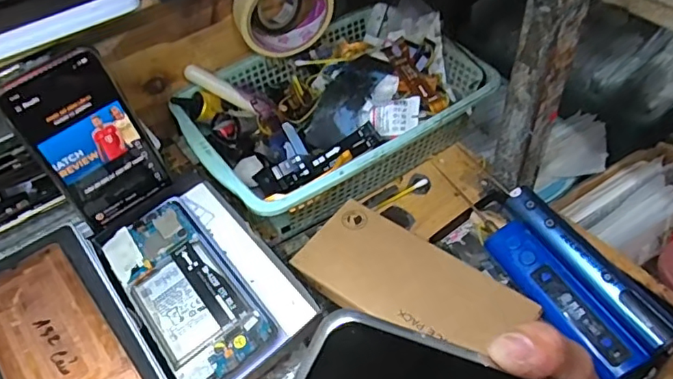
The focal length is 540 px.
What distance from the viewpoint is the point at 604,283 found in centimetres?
38.9

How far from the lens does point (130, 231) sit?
416mm

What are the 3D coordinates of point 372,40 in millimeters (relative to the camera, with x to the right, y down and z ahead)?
(38, -161, 584)

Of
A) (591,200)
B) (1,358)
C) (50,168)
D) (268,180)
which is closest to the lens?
(1,358)

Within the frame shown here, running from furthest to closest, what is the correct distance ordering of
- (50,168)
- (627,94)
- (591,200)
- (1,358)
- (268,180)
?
(627,94) > (591,200) > (268,180) > (50,168) > (1,358)

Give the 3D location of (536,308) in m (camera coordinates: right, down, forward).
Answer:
(0.144, 0.086, 0.390)

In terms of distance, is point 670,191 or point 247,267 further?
point 670,191

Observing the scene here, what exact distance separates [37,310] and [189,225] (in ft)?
0.39

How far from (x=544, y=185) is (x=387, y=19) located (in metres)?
0.26

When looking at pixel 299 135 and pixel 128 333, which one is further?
pixel 299 135

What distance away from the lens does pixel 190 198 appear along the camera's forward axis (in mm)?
451

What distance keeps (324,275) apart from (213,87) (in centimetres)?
22.1

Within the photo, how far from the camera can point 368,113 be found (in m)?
0.50

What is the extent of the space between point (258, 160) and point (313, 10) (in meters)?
0.16

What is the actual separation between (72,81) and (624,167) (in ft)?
1.86

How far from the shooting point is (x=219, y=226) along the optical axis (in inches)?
16.89

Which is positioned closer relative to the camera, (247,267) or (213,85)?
(247,267)

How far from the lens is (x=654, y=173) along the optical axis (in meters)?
0.62

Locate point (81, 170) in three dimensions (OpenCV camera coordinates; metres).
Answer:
(-0.193, -0.015, 0.401)

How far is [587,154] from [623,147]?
0.535 ft

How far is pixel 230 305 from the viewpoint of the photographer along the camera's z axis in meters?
0.36

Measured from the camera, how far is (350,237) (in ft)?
1.40

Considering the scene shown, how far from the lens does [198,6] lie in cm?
48.3
